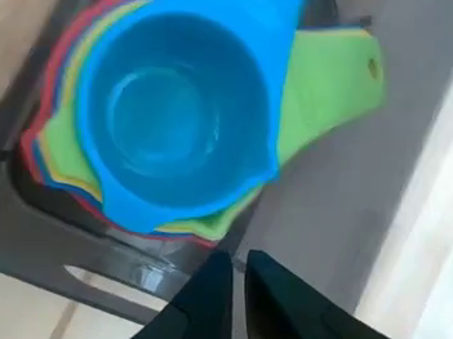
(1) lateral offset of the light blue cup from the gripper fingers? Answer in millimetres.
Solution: 15 mm to the left to line up with the light blue cup.
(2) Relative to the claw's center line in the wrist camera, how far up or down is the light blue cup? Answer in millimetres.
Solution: I'd say 46 mm up.
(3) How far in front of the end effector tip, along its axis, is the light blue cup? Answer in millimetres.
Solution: Approximately 50 mm.
